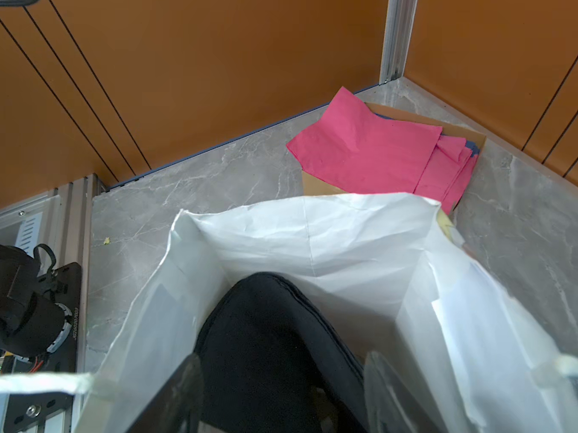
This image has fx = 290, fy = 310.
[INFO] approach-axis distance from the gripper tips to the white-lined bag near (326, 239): 5.4 cm
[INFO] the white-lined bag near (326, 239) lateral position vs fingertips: 1.9 cm to the right
